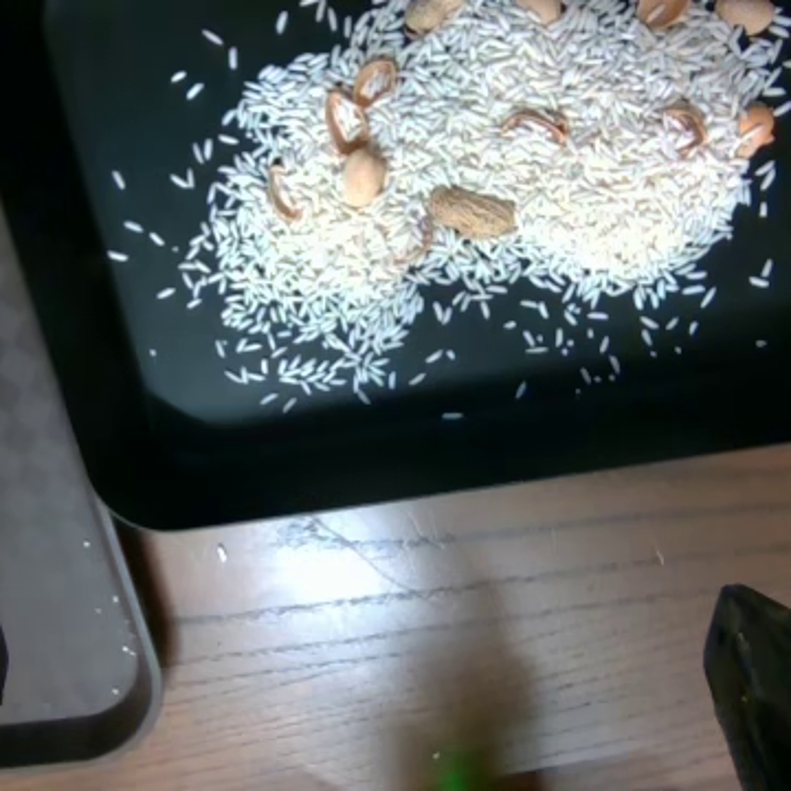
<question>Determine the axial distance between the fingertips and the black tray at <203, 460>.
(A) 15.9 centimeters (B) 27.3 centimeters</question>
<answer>(A) 15.9 centimeters</answer>
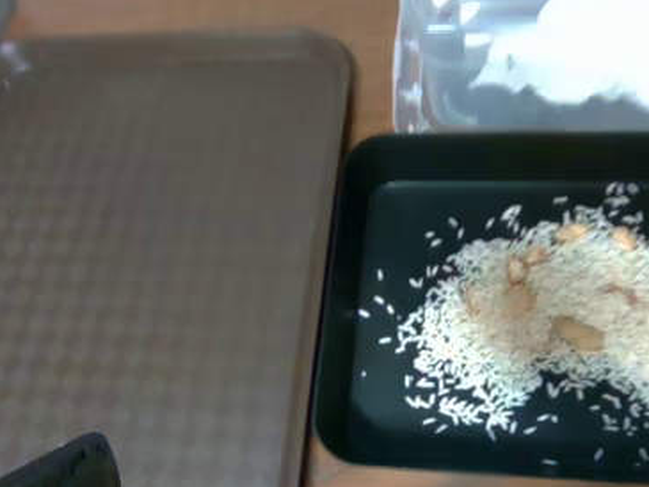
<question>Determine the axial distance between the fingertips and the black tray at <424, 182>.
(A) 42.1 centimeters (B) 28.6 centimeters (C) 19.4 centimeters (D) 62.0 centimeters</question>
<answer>(B) 28.6 centimeters</answer>
